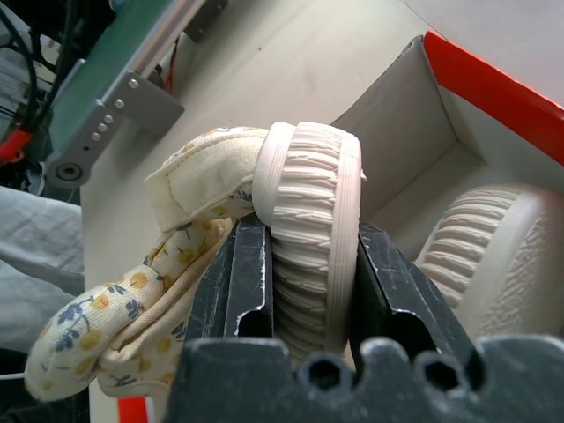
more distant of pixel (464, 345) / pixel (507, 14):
pixel (507, 14)
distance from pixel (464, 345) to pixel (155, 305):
9.1 cm
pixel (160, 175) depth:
10.5 cm
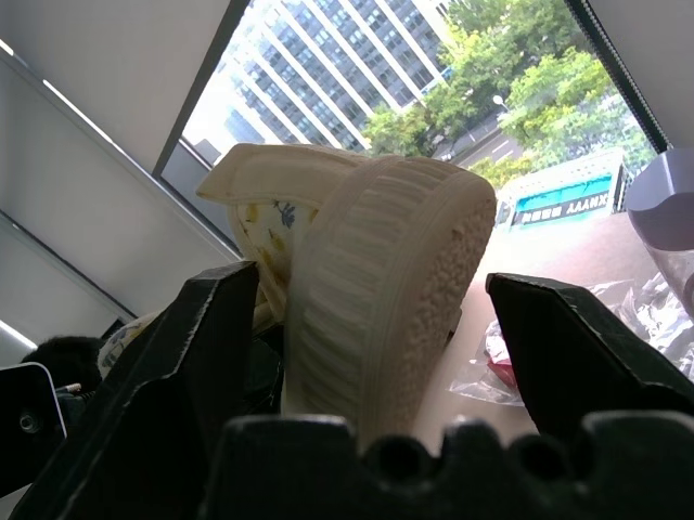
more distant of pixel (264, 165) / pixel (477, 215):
pixel (264, 165)
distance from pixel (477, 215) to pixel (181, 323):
6.6 cm
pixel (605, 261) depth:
46.7 cm
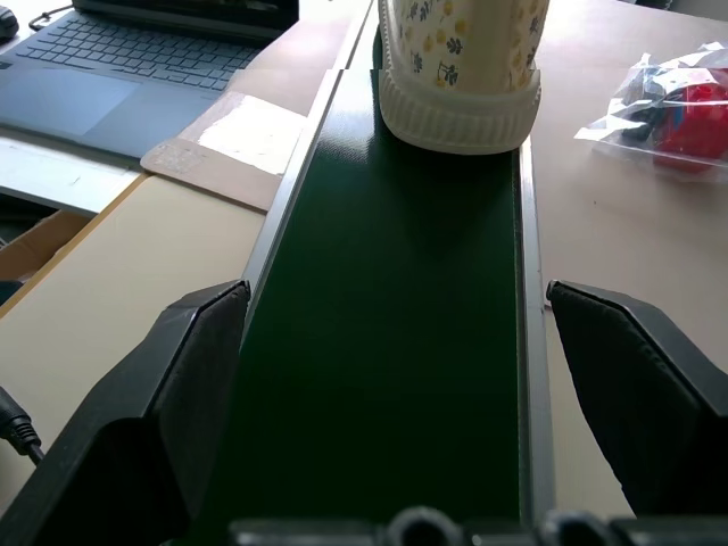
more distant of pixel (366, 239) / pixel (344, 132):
pixel (344, 132)
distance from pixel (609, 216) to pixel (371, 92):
14.8 cm
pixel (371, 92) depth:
22.0 cm
